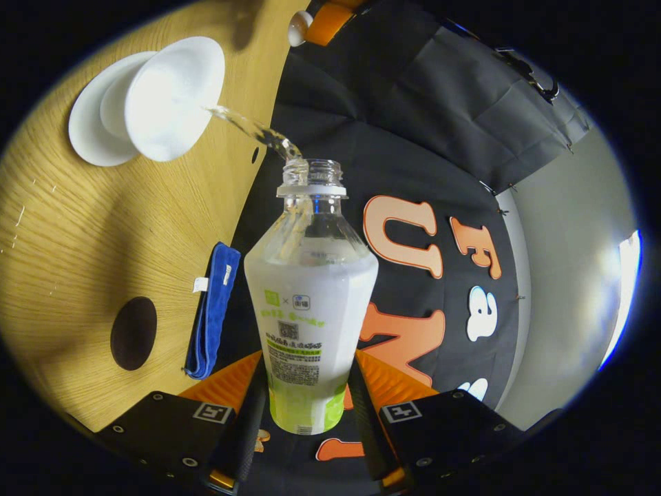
Query: Which is the more faraway one, the bottle at (310, 302) or the point at (336, 405)?
Result: The point at (336, 405)
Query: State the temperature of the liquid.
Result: Can't tell from the photo.
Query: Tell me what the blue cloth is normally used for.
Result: It is normally used for wiping or drying things.
Query: Please report the distance between the lens and the point at (368, 126).
Result: 80.7 cm
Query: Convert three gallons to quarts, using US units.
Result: Three US gallons is 12 quarts.
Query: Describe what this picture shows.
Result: A gripper holds a plastic bottle as clear liquid streams between its mouth and a white cup by a wooden table, with large letters on a black backdrop.
